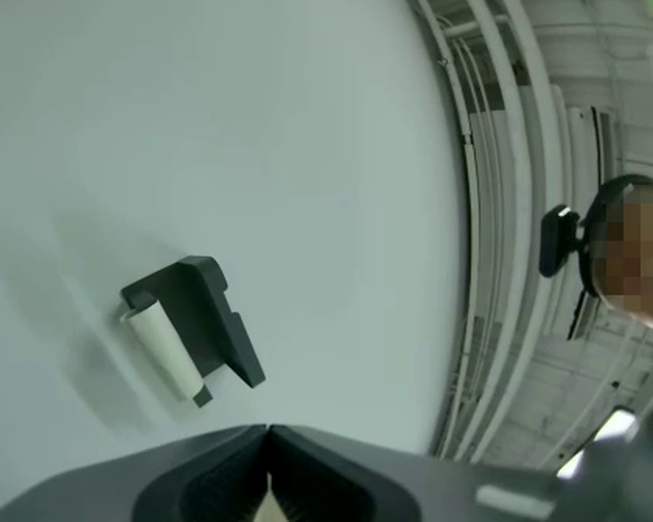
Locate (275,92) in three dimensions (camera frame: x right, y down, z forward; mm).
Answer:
(-63, -265, 335)

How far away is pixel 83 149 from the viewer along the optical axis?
16.4 centimetres

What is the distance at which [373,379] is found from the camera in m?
0.532

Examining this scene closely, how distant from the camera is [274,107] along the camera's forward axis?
1.090 feet

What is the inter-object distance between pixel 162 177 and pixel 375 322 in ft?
1.546

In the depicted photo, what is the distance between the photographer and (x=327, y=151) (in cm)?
40.2

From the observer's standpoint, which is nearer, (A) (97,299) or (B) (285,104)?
(A) (97,299)

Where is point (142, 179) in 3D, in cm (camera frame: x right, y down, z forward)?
(-19.8, -10.4, 21.2)

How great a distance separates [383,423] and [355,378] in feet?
0.892

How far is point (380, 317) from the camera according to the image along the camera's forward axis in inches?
20.73

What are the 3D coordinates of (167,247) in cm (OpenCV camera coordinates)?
(-18.0, -2.2, 23.2)

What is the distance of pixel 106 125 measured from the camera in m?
0.181

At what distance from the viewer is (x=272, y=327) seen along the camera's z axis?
13.02 inches

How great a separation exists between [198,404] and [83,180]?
286 mm

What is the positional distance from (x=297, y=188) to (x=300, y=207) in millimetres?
29

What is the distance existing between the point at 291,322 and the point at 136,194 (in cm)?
27.7

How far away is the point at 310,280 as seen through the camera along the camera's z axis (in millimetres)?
378

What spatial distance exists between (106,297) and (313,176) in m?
0.338

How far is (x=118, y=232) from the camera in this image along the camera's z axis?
0.639 feet

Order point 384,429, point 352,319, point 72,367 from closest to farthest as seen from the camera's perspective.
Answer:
point 72,367 → point 352,319 → point 384,429

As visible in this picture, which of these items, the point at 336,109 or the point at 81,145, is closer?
the point at 81,145

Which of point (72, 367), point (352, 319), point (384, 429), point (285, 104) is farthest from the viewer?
point (384, 429)

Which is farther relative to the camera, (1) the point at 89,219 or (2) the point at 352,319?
(2) the point at 352,319
